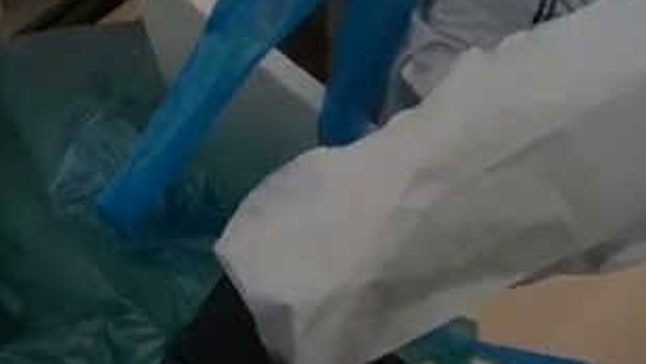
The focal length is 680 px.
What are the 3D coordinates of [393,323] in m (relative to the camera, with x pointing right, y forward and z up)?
(0.008, 0.084, -0.017)

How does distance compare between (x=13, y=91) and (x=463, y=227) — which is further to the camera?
(x=13, y=91)

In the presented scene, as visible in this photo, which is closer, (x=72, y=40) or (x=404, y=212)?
(x=404, y=212)

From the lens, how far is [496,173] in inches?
3.24

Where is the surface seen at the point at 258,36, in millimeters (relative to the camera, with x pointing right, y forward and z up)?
(-10, 107, 23)

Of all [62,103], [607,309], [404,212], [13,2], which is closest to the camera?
[404,212]

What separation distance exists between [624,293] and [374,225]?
0.403 meters

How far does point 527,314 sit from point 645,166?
363 millimetres

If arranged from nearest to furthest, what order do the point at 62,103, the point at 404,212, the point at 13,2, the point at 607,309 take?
the point at 404,212
the point at 62,103
the point at 607,309
the point at 13,2

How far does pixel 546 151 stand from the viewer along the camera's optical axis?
83 mm

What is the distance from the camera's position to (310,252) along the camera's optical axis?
82 mm

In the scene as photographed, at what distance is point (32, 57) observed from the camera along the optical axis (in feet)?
1.002

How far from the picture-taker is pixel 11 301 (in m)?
0.317

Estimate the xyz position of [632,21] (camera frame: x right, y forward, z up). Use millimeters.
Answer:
(36, 87, 19)

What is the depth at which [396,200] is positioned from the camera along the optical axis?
0.082 m

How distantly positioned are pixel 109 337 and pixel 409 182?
0.249m

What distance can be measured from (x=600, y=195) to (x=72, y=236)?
265 millimetres

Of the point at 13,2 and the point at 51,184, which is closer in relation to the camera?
the point at 51,184

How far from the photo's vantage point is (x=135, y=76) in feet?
1.003

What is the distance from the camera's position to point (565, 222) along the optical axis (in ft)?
0.281

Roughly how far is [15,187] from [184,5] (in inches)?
8.22

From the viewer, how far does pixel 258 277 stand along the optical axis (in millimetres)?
82
